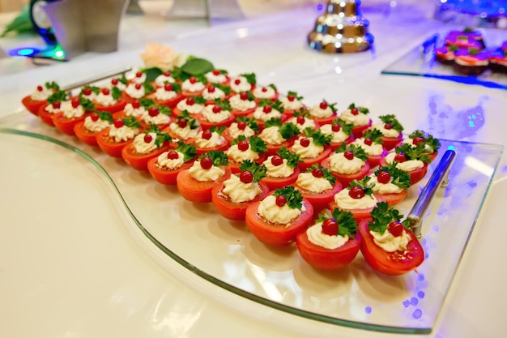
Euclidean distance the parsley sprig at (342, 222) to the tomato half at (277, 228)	4.9 cm
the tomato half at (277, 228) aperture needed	4.6 cm
